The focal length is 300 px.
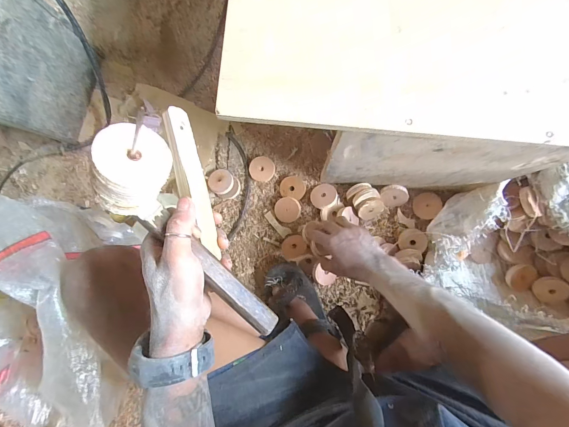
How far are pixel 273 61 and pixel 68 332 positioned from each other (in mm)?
422

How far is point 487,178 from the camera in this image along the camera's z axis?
455 millimetres

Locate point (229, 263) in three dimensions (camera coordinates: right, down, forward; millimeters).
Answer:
(-57, 51, 306)

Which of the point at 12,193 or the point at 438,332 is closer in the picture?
the point at 438,332

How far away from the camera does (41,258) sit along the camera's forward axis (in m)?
0.396

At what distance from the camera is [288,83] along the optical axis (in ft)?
1.025

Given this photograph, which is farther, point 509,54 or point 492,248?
point 492,248

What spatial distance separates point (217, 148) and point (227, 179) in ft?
0.262

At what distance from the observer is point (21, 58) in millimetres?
530

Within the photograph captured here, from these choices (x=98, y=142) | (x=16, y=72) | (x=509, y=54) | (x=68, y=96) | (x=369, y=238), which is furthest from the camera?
(x=68, y=96)

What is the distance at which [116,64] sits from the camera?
71.0 cm

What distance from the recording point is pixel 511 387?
264mm

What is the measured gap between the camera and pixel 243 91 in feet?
1.020

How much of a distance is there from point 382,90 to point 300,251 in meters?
0.356

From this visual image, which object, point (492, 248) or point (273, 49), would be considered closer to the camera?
point (273, 49)

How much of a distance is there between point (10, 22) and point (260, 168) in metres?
0.484

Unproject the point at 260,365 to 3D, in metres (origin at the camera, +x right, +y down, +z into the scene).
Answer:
(-0.031, 0.195, 0.383)

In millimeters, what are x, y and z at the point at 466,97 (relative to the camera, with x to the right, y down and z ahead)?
(187, -120, 307)

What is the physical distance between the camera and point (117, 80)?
0.702 m

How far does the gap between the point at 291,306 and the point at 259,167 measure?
287 millimetres

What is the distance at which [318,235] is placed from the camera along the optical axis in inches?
21.35

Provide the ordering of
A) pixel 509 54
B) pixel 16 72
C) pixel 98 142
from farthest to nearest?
pixel 16 72 > pixel 509 54 > pixel 98 142

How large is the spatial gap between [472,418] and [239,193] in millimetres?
514
